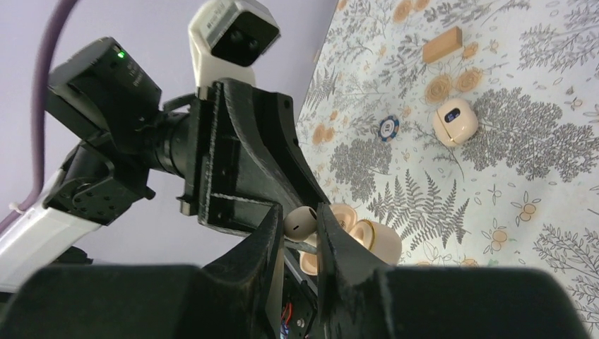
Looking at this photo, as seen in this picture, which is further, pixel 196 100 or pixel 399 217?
pixel 399 217

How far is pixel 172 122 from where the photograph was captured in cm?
24.4

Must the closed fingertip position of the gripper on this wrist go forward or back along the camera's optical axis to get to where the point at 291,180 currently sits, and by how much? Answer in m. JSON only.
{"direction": "forward", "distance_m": 0.073}

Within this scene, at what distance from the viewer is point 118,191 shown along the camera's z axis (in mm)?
269

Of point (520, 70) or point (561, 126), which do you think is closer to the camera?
point (561, 126)

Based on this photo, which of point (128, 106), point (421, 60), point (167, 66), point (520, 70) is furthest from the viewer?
point (167, 66)

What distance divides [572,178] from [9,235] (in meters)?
0.539

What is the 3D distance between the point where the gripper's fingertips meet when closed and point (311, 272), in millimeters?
64

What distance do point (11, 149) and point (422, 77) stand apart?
2.543ft

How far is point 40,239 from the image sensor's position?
31.1cm

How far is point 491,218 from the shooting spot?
0.301 metres

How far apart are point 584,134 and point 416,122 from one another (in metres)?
0.184

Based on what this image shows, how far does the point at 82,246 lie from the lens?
0.706 m

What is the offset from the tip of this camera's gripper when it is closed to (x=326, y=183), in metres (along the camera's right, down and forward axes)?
(0.046, 0.001, 0.418)

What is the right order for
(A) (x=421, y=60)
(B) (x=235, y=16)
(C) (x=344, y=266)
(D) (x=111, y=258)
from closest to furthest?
(C) (x=344, y=266) < (B) (x=235, y=16) < (A) (x=421, y=60) < (D) (x=111, y=258)

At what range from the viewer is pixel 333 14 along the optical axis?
71.6 cm

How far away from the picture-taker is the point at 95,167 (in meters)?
0.267

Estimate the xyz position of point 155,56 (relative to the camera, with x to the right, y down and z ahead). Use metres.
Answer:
(-0.318, -0.253, 0.657)

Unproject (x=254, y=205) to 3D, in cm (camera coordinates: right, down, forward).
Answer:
(-3.1, 2.2, 20.0)

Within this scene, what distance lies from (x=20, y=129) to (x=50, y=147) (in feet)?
0.189

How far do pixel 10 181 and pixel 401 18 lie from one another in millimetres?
814

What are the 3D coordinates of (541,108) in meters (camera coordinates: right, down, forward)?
(0.226, -0.061, 0.285)

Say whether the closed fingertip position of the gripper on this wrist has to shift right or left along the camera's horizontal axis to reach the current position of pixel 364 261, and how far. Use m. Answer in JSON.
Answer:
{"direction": "right", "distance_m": 0.017}

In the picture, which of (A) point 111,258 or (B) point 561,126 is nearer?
(B) point 561,126

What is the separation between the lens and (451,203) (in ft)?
1.124

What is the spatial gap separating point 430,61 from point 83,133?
1.339 feet

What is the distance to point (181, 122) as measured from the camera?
0.777 feet
